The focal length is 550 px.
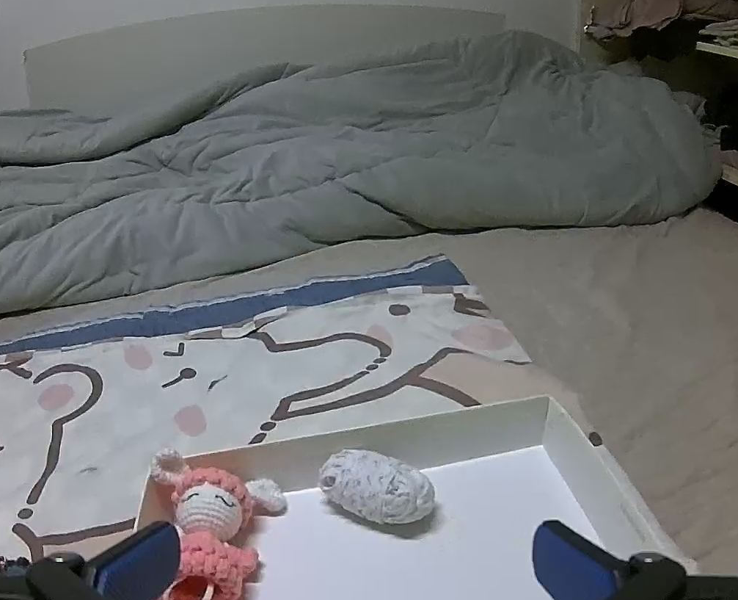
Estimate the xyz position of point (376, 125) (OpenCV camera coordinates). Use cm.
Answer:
(1.5, -33.5, 101.2)

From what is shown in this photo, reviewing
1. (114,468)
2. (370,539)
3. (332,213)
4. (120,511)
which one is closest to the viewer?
(370,539)

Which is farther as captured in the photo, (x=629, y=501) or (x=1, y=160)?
(x=1, y=160)

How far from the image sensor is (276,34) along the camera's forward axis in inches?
45.11

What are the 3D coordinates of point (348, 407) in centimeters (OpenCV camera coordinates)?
(-1.8, 9.6, 48.3)

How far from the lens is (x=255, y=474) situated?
386 millimetres

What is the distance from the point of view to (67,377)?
1.739ft

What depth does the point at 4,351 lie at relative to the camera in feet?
1.926

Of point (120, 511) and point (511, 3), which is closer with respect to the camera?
point (120, 511)

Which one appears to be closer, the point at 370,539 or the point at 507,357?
the point at 370,539

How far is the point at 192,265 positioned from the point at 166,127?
1.387 ft

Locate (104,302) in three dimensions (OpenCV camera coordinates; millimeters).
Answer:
(-383, -7, 733)

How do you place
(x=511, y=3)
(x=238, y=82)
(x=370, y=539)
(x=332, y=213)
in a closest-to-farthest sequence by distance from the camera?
(x=370, y=539)
(x=332, y=213)
(x=238, y=82)
(x=511, y=3)

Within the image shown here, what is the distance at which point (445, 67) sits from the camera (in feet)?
3.536

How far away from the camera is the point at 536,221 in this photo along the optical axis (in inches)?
34.88

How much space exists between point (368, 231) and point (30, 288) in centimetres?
52.7

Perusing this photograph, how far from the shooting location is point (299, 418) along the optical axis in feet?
1.550

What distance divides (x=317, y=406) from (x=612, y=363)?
0.325 meters

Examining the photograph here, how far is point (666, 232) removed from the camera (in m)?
0.883

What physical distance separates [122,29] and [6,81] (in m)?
0.309

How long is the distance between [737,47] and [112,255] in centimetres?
122.9

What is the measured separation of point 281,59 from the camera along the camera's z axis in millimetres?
1167

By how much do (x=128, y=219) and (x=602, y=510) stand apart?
72.8 centimetres
